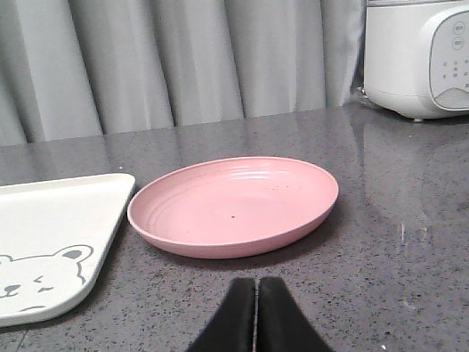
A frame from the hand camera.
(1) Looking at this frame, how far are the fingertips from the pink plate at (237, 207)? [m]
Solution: 0.323
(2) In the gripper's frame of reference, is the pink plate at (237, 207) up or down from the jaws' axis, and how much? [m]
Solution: 0.093 down
